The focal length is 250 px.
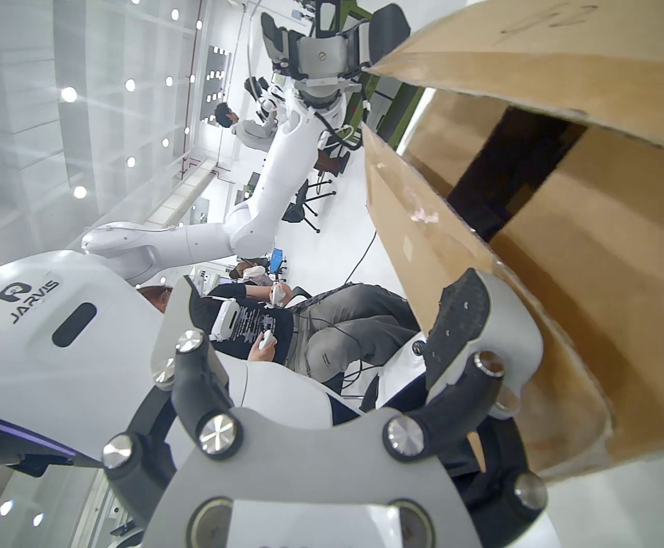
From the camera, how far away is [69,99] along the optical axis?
323.5 cm

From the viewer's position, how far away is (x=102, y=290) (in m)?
0.350

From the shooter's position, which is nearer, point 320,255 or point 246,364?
point 246,364

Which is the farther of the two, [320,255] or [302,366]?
[320,255]

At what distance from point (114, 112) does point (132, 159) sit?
0.878 m

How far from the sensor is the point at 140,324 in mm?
373

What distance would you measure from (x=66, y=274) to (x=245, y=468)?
0.441 metres

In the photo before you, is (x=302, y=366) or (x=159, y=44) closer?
(x=302, y=366)

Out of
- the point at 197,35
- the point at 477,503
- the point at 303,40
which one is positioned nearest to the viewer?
the point at 477,503

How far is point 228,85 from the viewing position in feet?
17.798

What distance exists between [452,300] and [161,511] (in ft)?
0.322

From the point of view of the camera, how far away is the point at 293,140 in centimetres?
42.1

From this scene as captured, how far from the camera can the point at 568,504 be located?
18.9 cm

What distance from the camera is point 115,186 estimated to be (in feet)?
14.517

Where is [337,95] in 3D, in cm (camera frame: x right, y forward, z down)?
(1.2, 34.0, -23.4)

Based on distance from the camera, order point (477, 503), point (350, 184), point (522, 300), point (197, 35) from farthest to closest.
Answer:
point (197, 35) → point (350, 184) → point (522, 300) → point (477, 503)

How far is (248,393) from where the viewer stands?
0.418 m

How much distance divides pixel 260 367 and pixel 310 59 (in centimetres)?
49.7

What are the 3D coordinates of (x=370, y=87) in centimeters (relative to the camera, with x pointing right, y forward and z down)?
(26.9, 155.3, -113.0)

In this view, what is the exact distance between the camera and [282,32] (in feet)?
0.800

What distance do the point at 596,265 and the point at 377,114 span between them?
1962 mm

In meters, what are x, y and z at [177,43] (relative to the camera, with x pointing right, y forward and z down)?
(-3.118, 4.697, -4.508)

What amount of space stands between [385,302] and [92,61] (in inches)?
218.11
